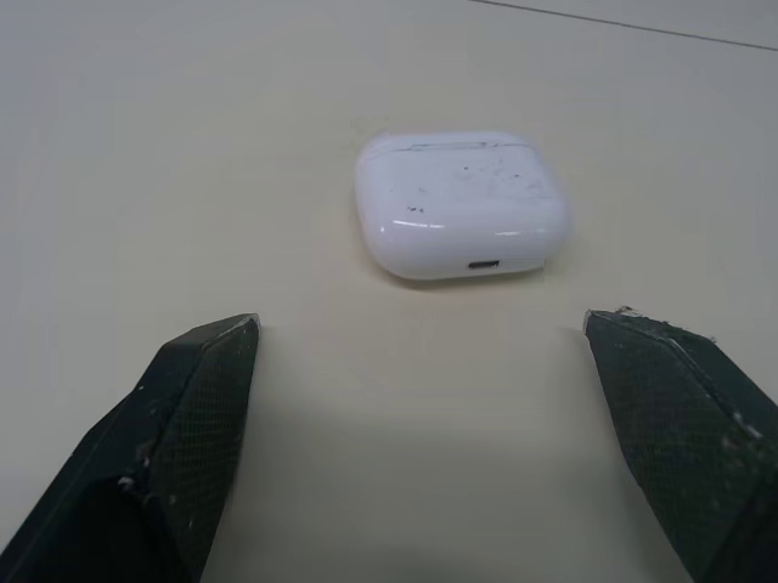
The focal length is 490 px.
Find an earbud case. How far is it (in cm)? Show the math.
Location: (462, 204)
Endpoints: (358, 210), (566, 200)
Size in the image = sqrt((566 - 358)**2 + (210 - 200)**2) = 208 px
Physical size ~ 4.8 cm
Depth = focal length * physical size / size in the image = 490 * 4.8 / 208 = 11.3 cm
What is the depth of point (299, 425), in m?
0.095
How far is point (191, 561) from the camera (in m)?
0.066
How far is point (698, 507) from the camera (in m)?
0.064
